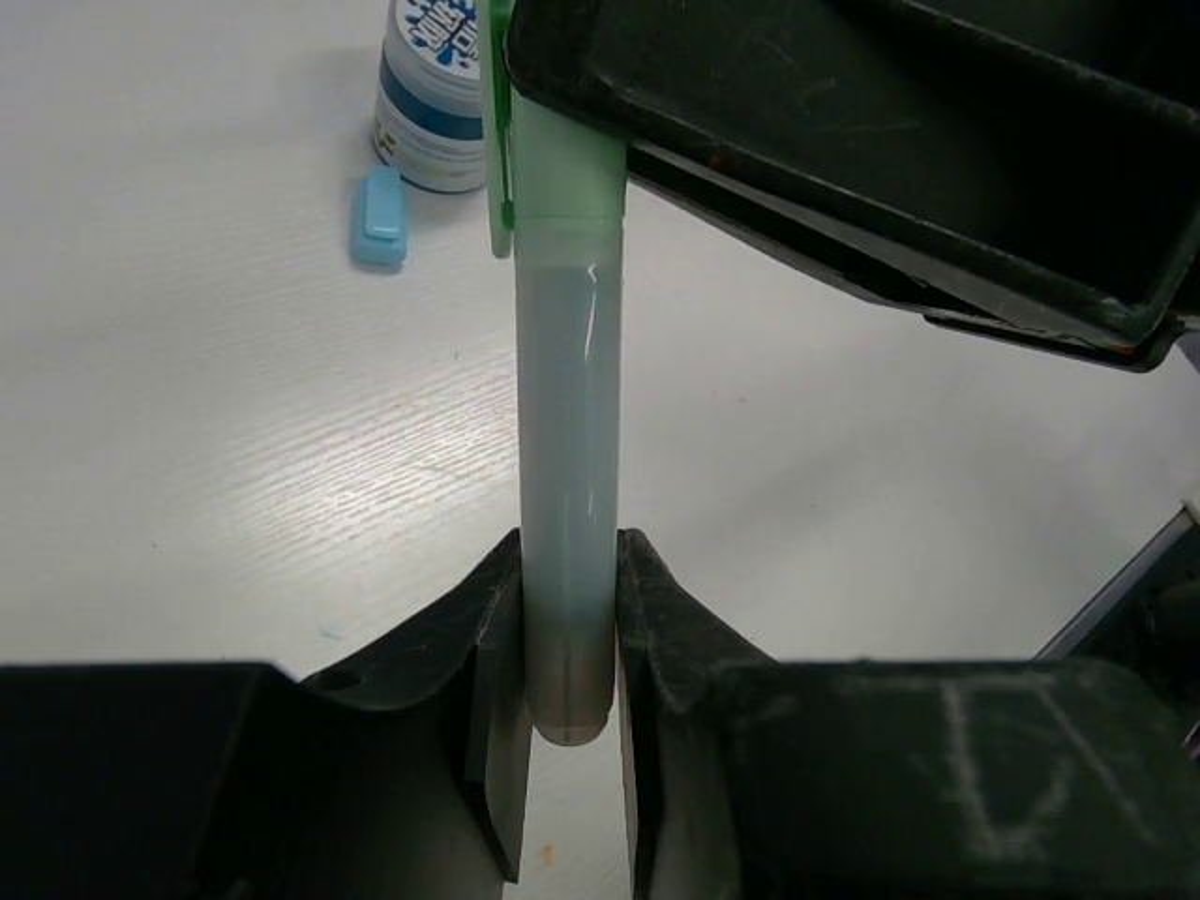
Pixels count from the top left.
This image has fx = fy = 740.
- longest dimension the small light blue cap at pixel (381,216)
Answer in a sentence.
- The length of the small light blue cap at pixel (381,216) is about 47 mm.
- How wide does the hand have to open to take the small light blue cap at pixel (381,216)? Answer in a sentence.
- For the small light blue cap at pixel (381,216), the width is 23 mm.
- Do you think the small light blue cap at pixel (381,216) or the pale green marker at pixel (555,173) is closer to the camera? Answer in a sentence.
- In the depth comparison of the small light blue cap at pixel (381,216) and the pale green marker at pixel (555,173), the closer one is the pale green marker.
